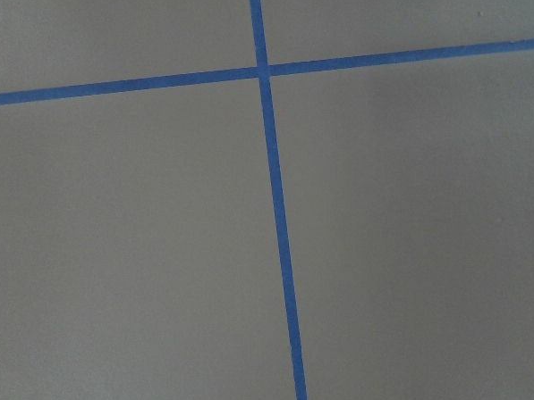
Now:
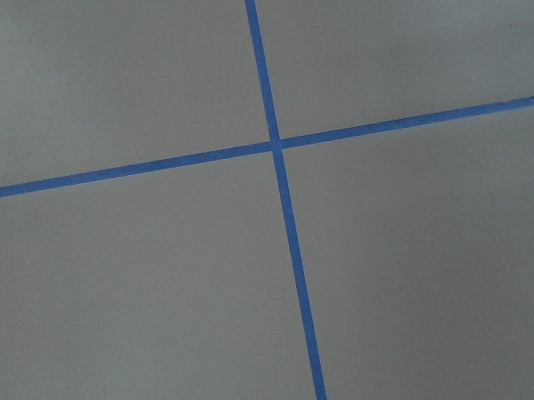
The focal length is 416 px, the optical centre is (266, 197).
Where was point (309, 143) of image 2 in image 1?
[300, 72]
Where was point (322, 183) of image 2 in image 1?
[311, 117]
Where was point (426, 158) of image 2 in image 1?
[424, 97]
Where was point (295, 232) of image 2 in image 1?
[279, 169]
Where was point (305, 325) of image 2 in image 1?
[283, 268]
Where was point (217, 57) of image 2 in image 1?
out of view
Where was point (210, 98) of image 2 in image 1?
[192, 13]
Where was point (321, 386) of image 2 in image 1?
[296, 332]
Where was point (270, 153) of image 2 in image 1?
[256, 79]
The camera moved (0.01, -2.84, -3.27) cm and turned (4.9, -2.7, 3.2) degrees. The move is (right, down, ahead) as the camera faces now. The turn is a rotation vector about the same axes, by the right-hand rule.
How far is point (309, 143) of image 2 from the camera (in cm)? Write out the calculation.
Match in image 1: (300, 72)
Lens distortion: small
Without the rotation = (300, 72) rotated by (-4.9, 2.7, -3.2) degrees = (313, 107)
Disparity in y = 107 - 143 = -36 px
Pixels from centre = 107 - 197 = -90 px
Depth = (focal length * move down - pixels from centre * move ahead) / disparity = (416 * (-2.84) - (-90) * (-3.27)) / (-36) = (-1181.44 - 294.3) / (-36) = -1475.74 / (-36) = 41.0 cm
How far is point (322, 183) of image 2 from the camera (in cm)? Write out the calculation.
Match in image 1: (311, 117)
Lens distortion: small
Without the rotation = (311, 117) rotated by (-4.9, 2.7, -3.2) degrees = (327, 150)
Disparity in y = 150 - 183 = -33 px
Pixels from centre = 150 - 197 = -47 px
Depth = (focal length * move down - pixels from centre * move ahead) / disparity = (416 * (-2.84) - (-47) * (-3.27)) / (-33) = (-1181.44 - 153.69) / (-33) = -1335.13 / (-33) = 40.5 cm
